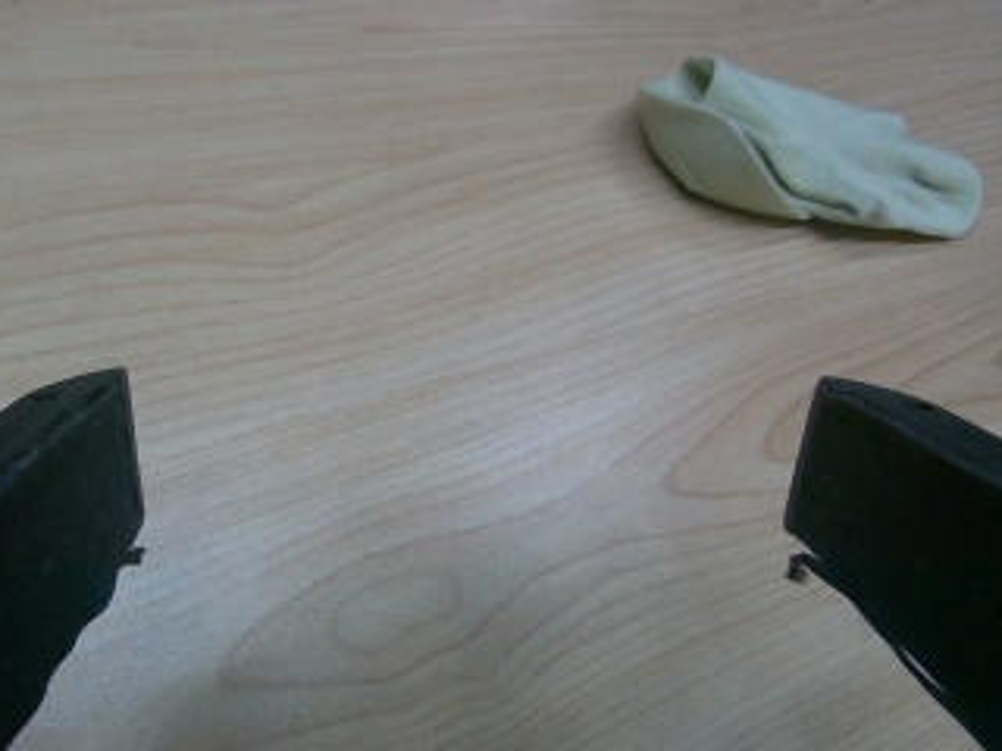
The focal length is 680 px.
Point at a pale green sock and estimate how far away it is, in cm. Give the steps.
Position in the image: (784, 151)
Edge pixels: (643, 105), (974, 212)
Size in pixels = √((974 - 643)² + (212 - 105)²) = 348 px
Real size ≈ 11.7 cm
Distance from the camera = focal length · real size / size in pixels = 680 · 11.7 / 348 = 22.9 cm
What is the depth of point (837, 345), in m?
0.183
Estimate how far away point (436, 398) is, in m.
0.156
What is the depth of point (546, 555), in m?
0.133
